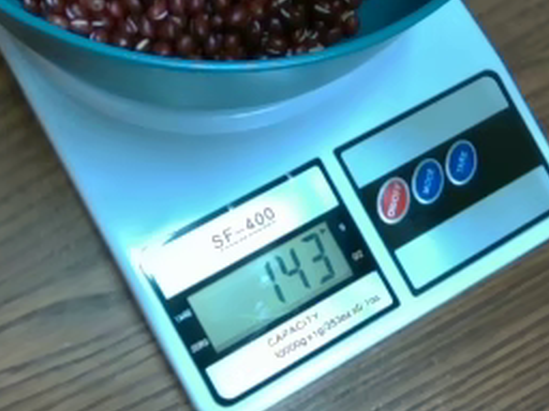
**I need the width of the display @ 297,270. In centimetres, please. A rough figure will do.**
2 cm.

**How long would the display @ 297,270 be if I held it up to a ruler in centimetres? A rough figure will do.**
5 cm.

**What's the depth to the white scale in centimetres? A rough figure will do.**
23 cm.

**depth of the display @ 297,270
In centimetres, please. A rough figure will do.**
23 cm.

